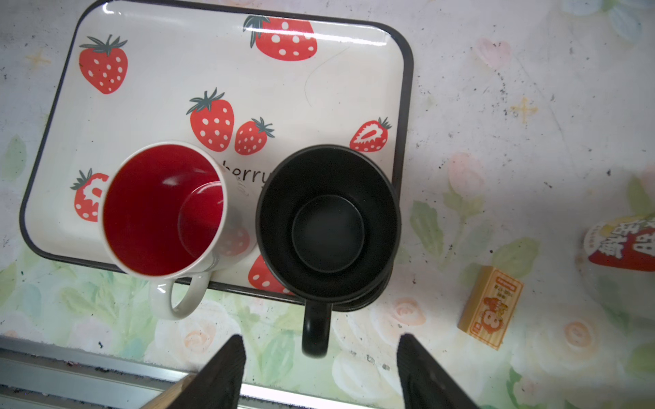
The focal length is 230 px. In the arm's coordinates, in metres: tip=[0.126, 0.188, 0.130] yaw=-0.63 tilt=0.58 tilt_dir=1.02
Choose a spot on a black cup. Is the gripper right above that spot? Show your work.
Black cup: at (328, 227)
Where the gripper would land: (321, 317)
Gap right in the image ≈ 0.004 m
Gap up in the image ≈ 0.055 m
Image right, in the arm's axes = (cos(yaw), sin(yaw)) = (cos(-0.63), sin(-0.63)) = (0.808, -0.589)
Image up, in the arm's axes = (-sin(yaw), cos(yaw)) = (0.589, 0.808)
Move = gap right × image right + gap up × image up = 0.004 × (0.808, -0.589) + 0.055 × (0.589, 0.808) = (0.036, 0.042) m
Target = tip + move = (0.126, 0.188) + (0.036, 0.042) = (0.162, 0.230) m
Distance to move = √(0.036² + 0.042²) = 0.055 m
Lined up (within 0.02 m)? 0.055 ≥ 0.02, so no
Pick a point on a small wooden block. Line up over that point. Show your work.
Small wooden block: at (490, 304)
Where the gripper would land: (321, 317)
Gap right in the image ≈ 0.144 m
Gap up in the image ≈ -0.009 m (measured parallel to the ground, though from here the point appears above the landing spot)
Image right, in the arm's axes = (cos(yaw), sin(yaw)) = (cos(-0.63), sin(-0.63)) = (0.808, -0.589)
Image up, in the arm's axes = (-sin(yaw), cos(yaw)) = (0.589, 0.808)
Move = gap right × image right + gap up × image up = 0.144 × (0.808, -0.589) + (-0.009) × (0.589, 0.808) = (0.111, -0.092) m
Target = tip + move = (0.126, 0.188) + (0.111, -0.092) = (0.237, 0.096) m
Distance to move = √(0.111² + (-0.092)²) = 0.144 m
Lined up before moving (within 0.02 m)? 0.144 ≥ 0.02, so no
